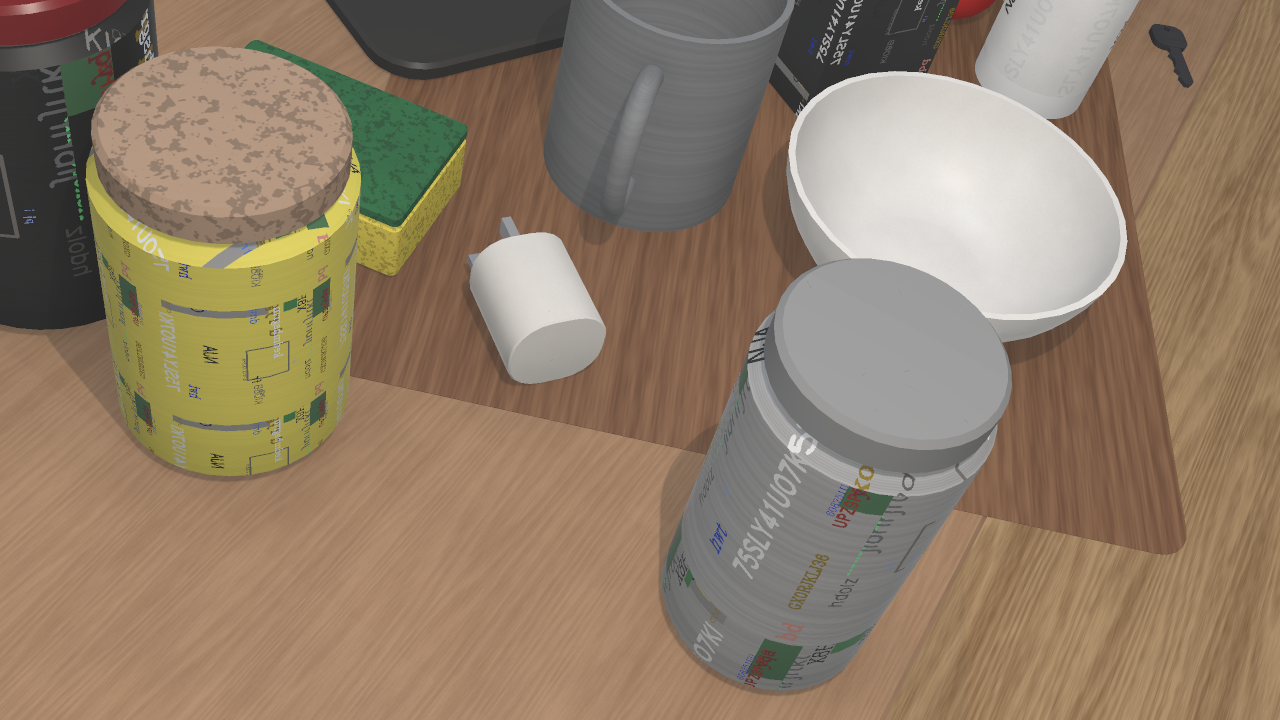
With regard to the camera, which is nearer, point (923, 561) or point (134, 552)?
point (134, 552)

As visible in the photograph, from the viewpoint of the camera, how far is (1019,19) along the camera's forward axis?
0.697 meters

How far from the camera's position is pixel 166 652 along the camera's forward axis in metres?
0.447

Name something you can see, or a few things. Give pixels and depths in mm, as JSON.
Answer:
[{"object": "bowl", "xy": [956, 195], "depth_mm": 655}, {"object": "jar", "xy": [832, 469], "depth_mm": 383}]

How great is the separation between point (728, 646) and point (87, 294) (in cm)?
26.4

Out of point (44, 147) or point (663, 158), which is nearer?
point (44, 147)

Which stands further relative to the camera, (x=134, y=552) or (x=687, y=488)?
(x=687, y=488)

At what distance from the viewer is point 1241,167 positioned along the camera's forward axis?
2130mm

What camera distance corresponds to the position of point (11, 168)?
17.66 inches

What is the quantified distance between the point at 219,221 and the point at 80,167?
9.6 centimetres

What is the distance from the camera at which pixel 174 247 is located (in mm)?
402

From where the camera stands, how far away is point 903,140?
653mm

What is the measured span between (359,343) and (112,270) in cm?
13.2

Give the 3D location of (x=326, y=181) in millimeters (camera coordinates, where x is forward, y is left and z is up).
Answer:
(409, 93, 53)

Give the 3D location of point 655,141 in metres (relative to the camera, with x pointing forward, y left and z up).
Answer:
(0.573, -0.006, 0.091)

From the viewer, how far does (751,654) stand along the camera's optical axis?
459 millimetres

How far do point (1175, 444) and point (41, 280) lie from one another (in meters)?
1.526

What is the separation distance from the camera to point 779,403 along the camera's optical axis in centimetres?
39.1
